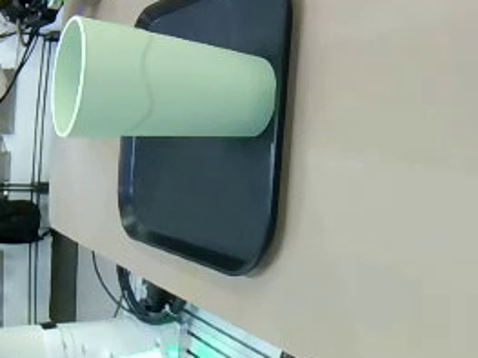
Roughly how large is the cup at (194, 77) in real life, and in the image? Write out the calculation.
Physical size ≈ 17.3 cm
Edges: (53, 77), (275, 77)
Size in pixels = 275 - 53 = 222 px
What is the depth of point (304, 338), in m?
0.481
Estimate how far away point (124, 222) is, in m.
0.746
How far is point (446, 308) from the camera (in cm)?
37.0
